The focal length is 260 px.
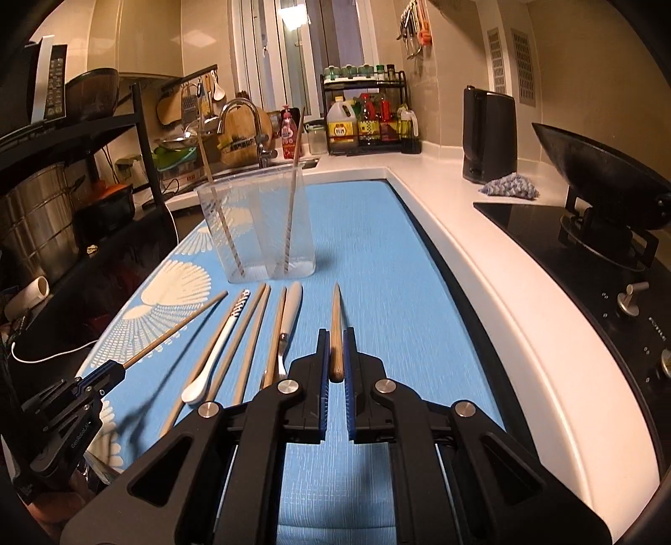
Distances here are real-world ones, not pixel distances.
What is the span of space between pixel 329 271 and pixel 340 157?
819mm

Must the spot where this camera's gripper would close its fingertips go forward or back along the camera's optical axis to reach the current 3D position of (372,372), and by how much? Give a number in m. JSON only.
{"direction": "back", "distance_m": 0.039}

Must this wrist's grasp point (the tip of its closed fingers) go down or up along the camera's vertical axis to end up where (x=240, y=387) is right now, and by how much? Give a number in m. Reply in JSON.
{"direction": "down", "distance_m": 0.069}

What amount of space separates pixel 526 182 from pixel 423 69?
68.1cm

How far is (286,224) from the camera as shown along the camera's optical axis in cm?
33.2

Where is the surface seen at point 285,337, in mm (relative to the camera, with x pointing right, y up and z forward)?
(-51, -65, 258)

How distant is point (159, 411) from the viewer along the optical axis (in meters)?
0.189

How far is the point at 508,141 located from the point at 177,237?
1.073 m

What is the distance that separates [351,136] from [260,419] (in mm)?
1180

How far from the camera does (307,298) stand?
328mm

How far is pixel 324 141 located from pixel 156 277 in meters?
1.058

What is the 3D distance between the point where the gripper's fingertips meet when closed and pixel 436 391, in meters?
0.127

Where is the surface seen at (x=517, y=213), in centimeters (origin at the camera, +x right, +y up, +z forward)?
(32.0, 10.8, 36.1)

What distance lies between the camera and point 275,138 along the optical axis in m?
1.172

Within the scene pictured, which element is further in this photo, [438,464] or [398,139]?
[398,139]

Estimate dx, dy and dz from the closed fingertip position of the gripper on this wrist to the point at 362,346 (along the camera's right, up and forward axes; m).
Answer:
(0.026, -0.036, 0.122)

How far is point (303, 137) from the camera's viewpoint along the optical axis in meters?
1.186

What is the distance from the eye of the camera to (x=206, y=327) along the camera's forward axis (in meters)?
0.296

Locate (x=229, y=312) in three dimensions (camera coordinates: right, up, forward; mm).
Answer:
(-136, -48, 311)

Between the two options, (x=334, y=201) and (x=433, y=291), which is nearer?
(x=433, y=291)

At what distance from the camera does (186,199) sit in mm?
798

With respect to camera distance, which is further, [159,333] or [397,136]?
[397,136]

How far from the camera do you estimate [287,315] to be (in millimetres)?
286

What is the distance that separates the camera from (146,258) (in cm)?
84.4

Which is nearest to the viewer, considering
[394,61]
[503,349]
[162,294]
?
[503,349]

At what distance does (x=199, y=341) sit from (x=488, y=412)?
31.5 cm

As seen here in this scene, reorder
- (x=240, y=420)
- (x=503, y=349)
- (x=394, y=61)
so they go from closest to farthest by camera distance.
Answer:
(x=240, y=420)
(x=503, y=349)
(x=394, y=61)
